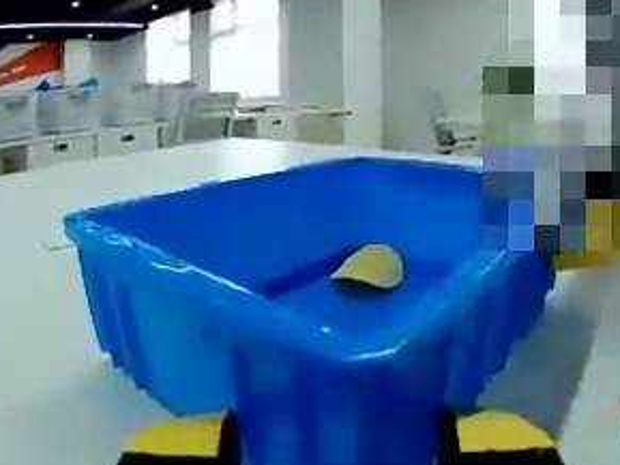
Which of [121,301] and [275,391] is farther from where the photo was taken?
[121,301]

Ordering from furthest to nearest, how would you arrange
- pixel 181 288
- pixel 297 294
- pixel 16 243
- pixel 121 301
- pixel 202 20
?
pixel 202 20 → pixel 16 243 → pixel 297 294 → pixel 121 301 → pixel 181 288

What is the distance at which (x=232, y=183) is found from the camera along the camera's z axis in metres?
0.245

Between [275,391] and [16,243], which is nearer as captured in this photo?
[275,391]

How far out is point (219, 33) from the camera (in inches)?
221.76

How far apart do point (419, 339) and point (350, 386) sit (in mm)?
17

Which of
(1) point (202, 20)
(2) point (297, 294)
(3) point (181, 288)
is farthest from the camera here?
(1) point (202, 20)

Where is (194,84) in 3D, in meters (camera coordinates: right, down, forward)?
(-0.729, -0.904, 2.642)

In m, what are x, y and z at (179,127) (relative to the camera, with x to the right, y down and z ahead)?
(-0.787, -0.615, 2.575)

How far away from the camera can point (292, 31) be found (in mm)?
4358

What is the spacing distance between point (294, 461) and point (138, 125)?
252.5 centimetres

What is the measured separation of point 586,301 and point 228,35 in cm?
606.8

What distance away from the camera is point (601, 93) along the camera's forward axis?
8.6cm

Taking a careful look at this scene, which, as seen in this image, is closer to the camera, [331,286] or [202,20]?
[331,286]

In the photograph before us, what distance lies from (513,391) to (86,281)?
0.189 m

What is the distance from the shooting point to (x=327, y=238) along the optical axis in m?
0.302

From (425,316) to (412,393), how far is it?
0.018 m

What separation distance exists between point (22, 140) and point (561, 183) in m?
2.353

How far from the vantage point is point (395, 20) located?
462.4 centimetres

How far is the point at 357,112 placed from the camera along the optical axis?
4.256 m

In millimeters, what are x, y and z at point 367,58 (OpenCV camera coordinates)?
(565, -1721, 4243)

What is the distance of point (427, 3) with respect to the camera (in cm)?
434.3

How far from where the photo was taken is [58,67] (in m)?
5.857
